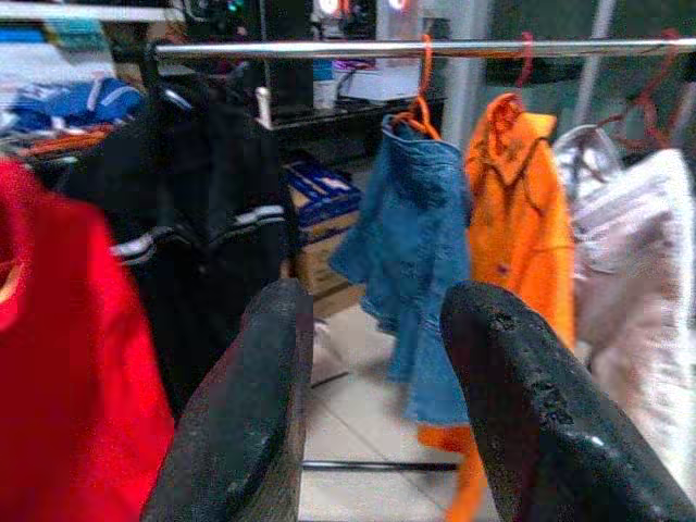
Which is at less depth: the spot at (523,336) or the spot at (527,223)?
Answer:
The spot at (523,336).
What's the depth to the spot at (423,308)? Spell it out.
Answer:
Sixty-seven centimetres.
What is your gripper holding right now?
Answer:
My gripper doesn't appear to be holding anything; its two dark fingers are open.
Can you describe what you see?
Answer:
I see my open gripper in front of a metal rail with clothes on it, including red, black, blue denim, orange and whitish garments, with shelves and boxes behind and a light tiled floor below.
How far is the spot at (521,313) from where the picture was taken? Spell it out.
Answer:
Eight centimetres.
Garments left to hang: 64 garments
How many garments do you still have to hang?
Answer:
I still have 64 garments to hang.
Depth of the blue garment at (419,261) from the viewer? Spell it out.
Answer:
Sixty-seven centimetres.
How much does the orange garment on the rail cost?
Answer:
I can't tell from the photo.
